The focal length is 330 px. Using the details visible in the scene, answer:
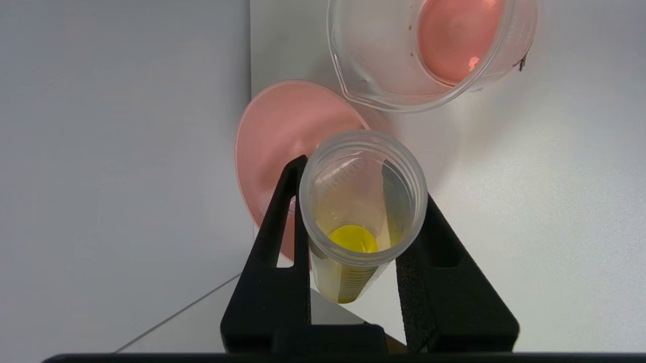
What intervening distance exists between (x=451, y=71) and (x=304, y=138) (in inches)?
5.26

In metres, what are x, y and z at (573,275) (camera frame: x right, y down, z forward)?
(0.174, 0.066, 0.222)

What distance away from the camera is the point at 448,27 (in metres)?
0.218

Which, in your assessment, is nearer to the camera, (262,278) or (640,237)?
(262,278)

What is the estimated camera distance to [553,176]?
212 millimetres

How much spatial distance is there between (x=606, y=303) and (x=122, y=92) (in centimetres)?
37.8

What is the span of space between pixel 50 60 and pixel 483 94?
29.1cm

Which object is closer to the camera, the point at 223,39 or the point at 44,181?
the point at 44,181

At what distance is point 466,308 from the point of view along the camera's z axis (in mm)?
67

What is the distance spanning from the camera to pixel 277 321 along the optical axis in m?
0.067

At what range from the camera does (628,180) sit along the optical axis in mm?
190

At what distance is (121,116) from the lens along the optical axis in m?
0.257

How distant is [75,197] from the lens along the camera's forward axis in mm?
247

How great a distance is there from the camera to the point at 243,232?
1.333 ft

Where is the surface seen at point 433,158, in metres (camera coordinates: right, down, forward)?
(0.091, -0.016, 0.259)

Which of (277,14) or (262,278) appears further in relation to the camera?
(277,14)

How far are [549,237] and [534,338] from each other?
3.46 inches

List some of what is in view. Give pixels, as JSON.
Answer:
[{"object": "yellow tube", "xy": [361, 211]}]
